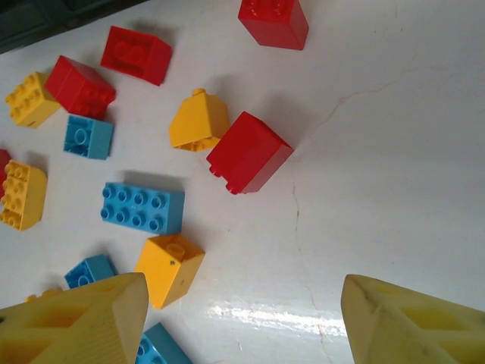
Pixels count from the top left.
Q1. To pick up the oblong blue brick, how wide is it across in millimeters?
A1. 31

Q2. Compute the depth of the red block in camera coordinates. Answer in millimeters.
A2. 174

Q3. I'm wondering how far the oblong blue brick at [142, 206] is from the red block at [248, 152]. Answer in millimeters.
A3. 97

